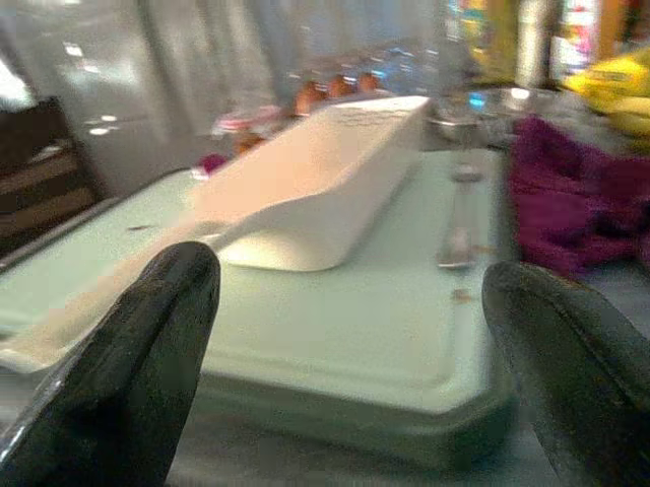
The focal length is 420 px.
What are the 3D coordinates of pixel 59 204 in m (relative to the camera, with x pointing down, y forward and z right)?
(-0.081, 0.856, -0.562)

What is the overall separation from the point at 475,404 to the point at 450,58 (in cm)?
57.8

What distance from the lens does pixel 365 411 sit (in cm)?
14.8

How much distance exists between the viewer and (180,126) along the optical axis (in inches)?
34.15

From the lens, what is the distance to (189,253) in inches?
3.56

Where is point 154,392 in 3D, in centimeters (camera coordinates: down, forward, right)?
(2.4, 6.6, -2.8)

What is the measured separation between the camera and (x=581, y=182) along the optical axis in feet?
0.809

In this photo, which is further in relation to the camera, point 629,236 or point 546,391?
point 629,236

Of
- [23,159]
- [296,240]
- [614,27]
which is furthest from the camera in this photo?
[23,159]

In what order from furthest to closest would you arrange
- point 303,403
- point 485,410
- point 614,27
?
point 614,27 → point 303,403 → point 485,410

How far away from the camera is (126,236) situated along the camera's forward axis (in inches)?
13.99

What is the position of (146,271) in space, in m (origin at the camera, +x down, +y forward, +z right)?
(0.006, 0.085, -0.038)

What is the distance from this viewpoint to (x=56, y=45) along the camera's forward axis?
36.16 inches

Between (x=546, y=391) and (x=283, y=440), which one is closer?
(x=546, y=391)

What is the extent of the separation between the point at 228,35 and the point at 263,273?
2.118ft

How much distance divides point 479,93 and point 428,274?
37.1 centimetres

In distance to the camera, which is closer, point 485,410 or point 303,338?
point 485,410

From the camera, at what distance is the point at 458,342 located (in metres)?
0.163

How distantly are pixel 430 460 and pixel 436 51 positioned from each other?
1.956ft

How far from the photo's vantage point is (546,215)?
0.227 m

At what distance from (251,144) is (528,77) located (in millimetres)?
380

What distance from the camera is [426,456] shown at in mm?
144

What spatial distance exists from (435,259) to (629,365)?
0.160 m
